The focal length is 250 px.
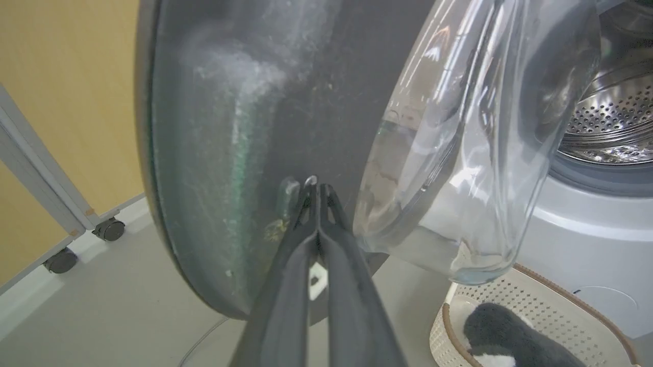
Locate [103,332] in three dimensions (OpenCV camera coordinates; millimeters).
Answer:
(-490, 349, 533)

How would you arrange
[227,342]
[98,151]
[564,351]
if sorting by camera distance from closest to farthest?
[564,351]
[227,342]
[98,151]

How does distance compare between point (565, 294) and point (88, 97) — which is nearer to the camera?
point (565, 294)

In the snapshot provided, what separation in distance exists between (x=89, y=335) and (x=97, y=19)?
0.73m

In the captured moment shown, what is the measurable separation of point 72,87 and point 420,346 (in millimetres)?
966

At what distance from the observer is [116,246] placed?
72.3 cm

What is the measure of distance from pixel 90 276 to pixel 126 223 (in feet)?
0.63

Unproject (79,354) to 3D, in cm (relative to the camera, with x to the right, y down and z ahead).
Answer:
(-51.7, 37.8, 49.5)

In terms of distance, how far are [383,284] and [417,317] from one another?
10.1cm

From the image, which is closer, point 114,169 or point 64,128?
point 64,128

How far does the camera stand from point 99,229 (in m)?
0.72

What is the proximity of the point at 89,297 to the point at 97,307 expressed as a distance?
0.147 ft

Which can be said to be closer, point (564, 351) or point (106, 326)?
point (564, 351)

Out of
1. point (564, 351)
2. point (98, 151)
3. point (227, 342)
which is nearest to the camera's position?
point (564, 351)

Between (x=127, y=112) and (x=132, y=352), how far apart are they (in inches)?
23.40

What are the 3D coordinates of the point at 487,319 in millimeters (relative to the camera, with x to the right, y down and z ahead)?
(314, 271, 457)

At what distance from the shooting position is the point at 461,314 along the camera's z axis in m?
0.52

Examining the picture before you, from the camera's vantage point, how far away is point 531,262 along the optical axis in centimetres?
52.7

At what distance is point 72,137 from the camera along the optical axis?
58.2cm

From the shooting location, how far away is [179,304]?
1.899 ft

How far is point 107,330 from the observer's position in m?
0.54

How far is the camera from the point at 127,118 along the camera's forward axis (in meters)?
0.68

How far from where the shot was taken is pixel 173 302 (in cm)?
58.2
